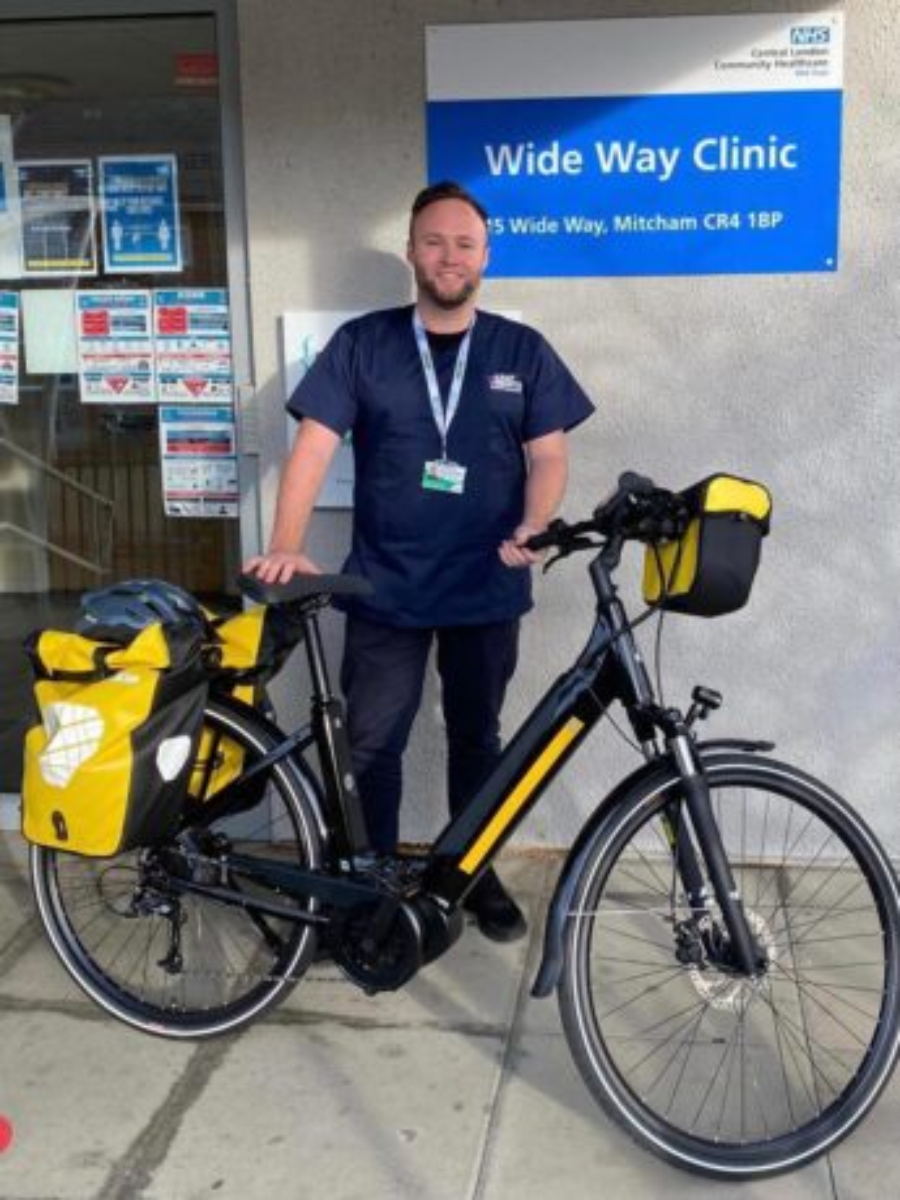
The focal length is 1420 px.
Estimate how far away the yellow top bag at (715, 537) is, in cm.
268.2
